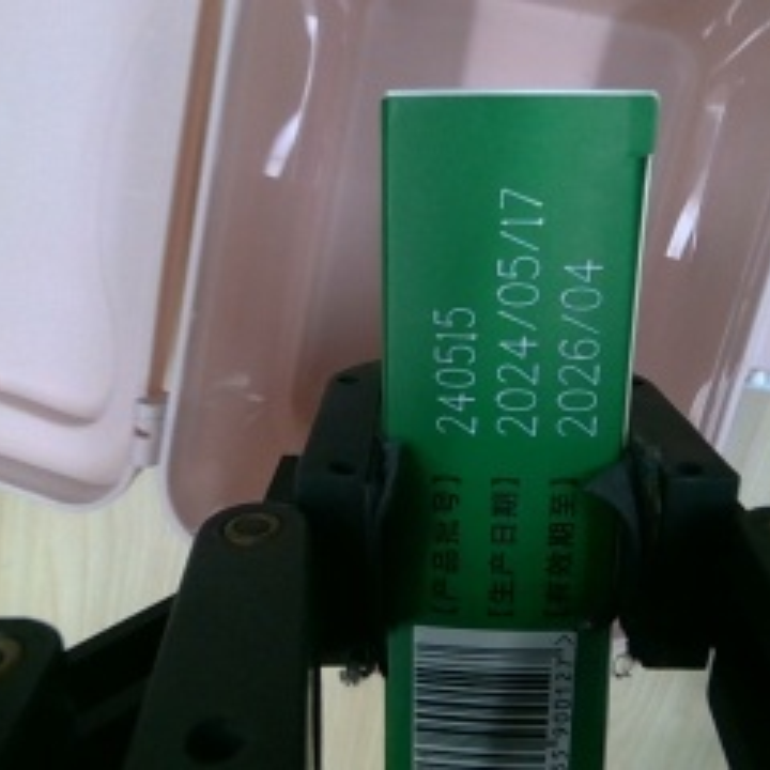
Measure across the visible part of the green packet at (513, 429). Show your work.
Physical size: about 2.8 cm
Edges: (386, 429), (624, 429)
Apparent size = 624 - 386 = 238 px
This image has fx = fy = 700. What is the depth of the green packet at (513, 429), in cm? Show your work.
Depth = focal length * physical size / apparent size = 700 * 2.8 / 238 = 8.2 cm
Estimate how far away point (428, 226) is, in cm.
7.9
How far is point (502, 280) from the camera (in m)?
0.079
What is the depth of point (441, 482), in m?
0.084
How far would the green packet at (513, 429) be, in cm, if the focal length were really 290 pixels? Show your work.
Depth = focal length * physical size / apparent size = 290 * 2.8 / 238 = 3.4 cm
